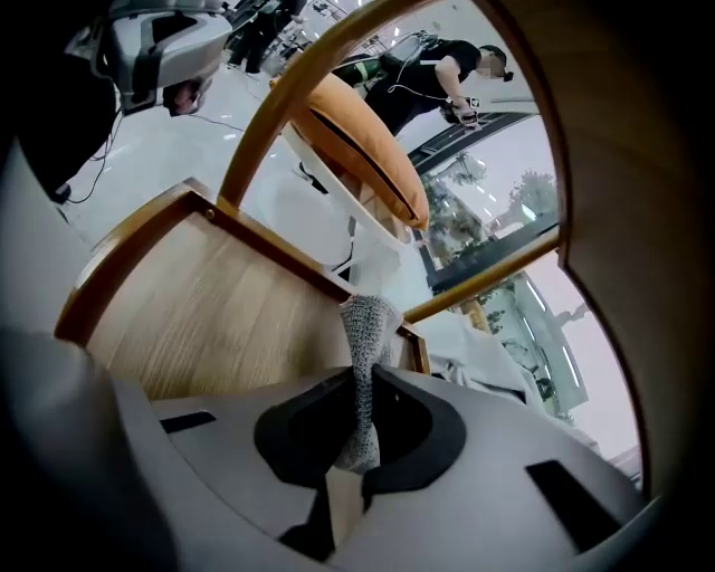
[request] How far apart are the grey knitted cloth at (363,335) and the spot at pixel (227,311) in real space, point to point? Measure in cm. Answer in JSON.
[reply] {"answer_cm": 8.3}
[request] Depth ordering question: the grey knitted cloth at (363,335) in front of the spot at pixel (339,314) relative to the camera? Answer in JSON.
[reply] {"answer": true}
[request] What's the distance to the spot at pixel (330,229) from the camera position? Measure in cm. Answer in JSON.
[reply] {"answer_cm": 67.6}
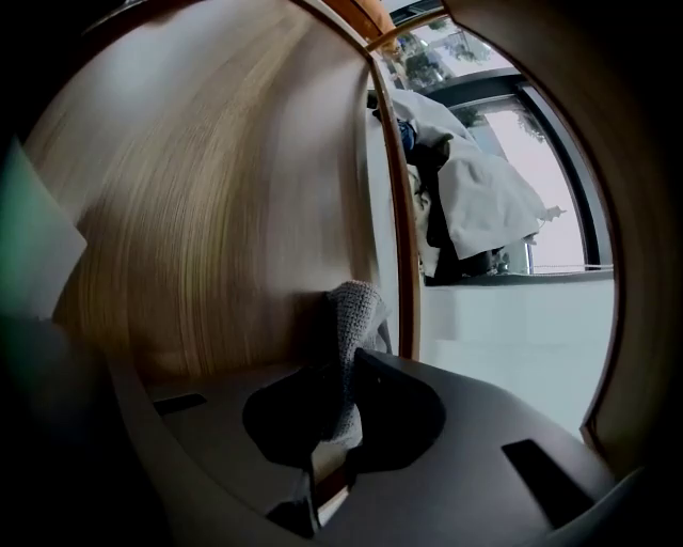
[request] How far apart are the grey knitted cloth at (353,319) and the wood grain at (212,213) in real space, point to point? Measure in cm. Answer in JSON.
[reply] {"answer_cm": 9.5}
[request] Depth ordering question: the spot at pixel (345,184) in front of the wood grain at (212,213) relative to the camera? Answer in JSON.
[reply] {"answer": false}
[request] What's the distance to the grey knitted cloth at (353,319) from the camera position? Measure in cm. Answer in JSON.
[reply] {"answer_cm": 10.0}
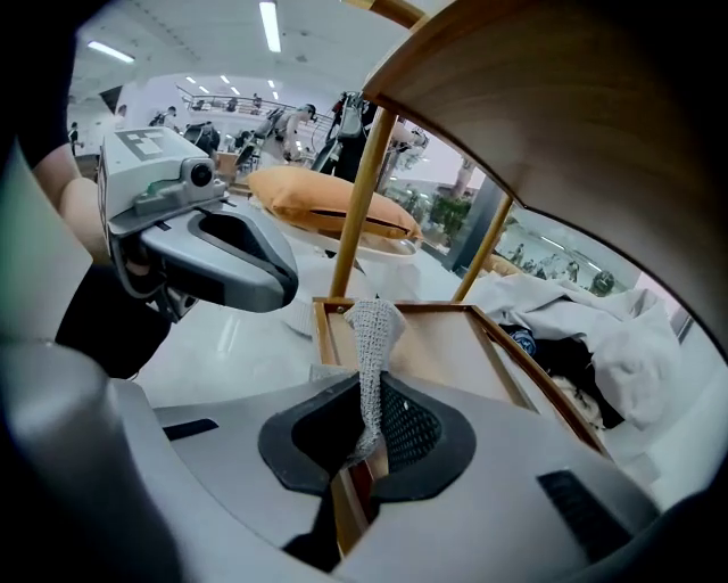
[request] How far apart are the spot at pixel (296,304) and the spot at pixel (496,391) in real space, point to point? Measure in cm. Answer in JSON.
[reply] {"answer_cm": 60.3}
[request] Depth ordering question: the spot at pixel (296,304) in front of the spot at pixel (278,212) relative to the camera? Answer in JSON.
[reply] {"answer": false}
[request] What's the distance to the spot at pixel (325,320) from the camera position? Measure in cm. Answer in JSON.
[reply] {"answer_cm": 16.2}
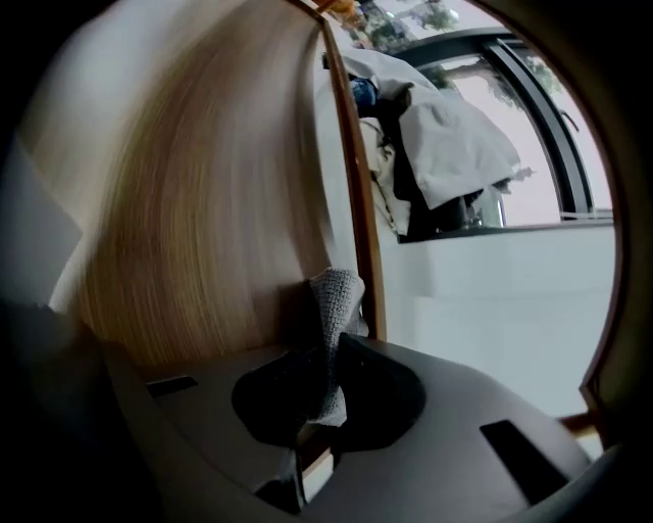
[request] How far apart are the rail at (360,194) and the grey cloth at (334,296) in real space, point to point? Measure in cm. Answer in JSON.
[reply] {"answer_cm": 9.4}
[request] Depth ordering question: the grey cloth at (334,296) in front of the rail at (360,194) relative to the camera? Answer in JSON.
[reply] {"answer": true}
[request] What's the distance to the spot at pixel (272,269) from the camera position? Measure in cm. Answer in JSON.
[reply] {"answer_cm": 9.6}
